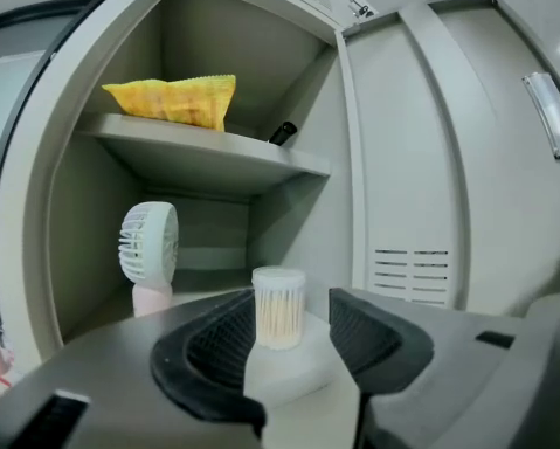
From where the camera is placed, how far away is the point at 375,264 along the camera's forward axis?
6.21 inches

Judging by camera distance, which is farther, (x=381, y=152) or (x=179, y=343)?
(x=381, y=152)

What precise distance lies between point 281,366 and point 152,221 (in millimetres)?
155

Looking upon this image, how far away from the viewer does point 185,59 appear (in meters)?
0.24

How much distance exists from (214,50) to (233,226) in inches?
16.94

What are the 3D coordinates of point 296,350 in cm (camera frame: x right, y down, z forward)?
(1.4, 12.6, 15.8)

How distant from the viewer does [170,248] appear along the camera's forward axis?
0.12 metres

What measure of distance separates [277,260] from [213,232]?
0.24m

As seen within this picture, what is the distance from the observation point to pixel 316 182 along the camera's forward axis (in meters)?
0.25

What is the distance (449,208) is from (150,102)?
26.3cm

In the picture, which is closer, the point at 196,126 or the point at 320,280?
the point at 196,126

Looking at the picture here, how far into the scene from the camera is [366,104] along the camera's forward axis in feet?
0.54

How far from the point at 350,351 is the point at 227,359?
72 millimetres

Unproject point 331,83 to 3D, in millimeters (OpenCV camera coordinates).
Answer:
(76, -216, 215)

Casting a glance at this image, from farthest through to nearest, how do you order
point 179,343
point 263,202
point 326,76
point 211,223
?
point 211,223, point 263,202, point 326,76, point 179,343

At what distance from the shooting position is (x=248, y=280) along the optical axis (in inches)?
16.27

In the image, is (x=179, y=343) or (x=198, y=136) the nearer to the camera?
(x=179, y=343)

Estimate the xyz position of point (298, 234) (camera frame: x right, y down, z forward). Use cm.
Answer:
(3.0, 1.6, 28.0)

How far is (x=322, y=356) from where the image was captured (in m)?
0.15

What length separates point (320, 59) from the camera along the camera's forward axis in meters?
0.24

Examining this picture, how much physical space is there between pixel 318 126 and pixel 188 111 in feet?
0.63

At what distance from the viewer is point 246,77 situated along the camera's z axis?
1.023ft

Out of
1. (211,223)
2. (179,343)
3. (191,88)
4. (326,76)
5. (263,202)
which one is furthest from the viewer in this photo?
(211,223)
